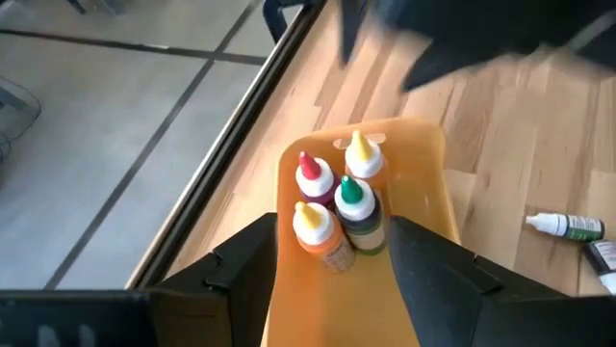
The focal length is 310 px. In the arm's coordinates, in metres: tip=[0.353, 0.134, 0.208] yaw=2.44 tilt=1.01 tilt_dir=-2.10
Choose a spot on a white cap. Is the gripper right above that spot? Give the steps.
White cap: pixel (313, 234)
Going straight down, the gripper lands at: (387, 331)
Gap right in the picture ≈ -0.038 m
Gap up in the picture ≈ 0.049 m
Picture right, in the arm's axes = (cos(yaw), sin(yaw)) = (cos(2.44), sin(2.44)) = (-0.764, 0.645)
Picture up, in the arm's axes = (-sin(yaw), cos(yaw)) = (-0.645, -0.764)
Move = gap right × picture right + gap up × picture up = -0.038 × (-0.764, 0.645) + 0.049 × (-0.645, -0.764) = (-0.003, -0.062) m
New position = tip + move = (0.353, 0.134) + (-0.003, -0.062) = (0.350, 0.072) m
Length of the move = √((-0.003)² + (-0.062)²) = 0.062 m
Lined up (within 0.02 m)? 0.062 ≥ 0.02, so no
